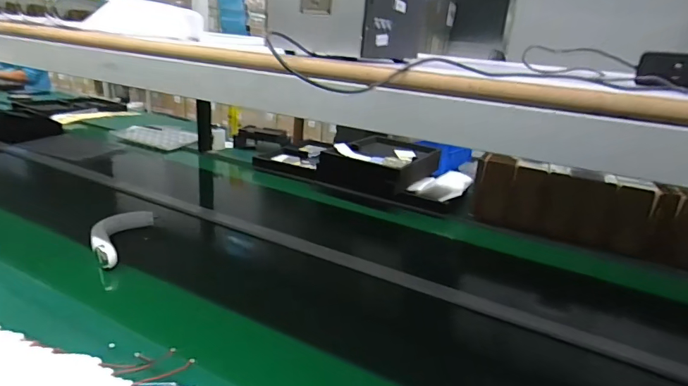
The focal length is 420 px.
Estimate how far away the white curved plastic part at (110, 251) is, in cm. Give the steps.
Edges: (152, 211), (101, 268)
Actual span ≈ 17.1 cm
Span in the image = √((152 − 101)² + (268 − 211)²) = 76 px
Distance from the camera = focal length × actual span / span in the image = 420 × 17.1 / 76 = 94.5 cm
